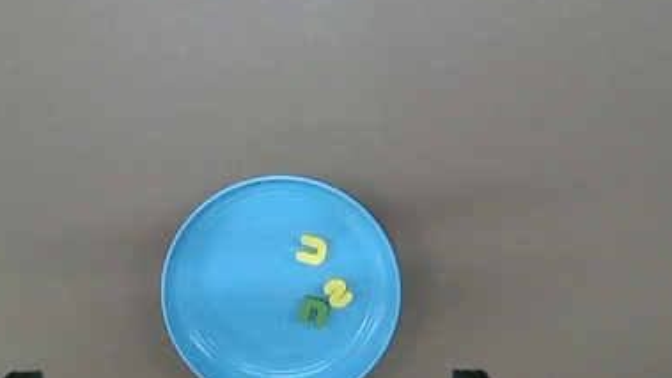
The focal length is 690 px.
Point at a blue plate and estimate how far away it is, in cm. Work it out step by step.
Location: (236, 277)
Opposite edges: (162, 291), (399, 291)
Span in pixels = 399 − 162 = 237 px
Actual span ≈ 19.8 cm
Depth = focal length × actual span ÷ span in pixels = 690 × 19.8 ÷ 237 = 57.6 cm
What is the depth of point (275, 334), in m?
0.589
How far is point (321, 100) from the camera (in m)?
0.578
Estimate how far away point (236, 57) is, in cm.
57.5
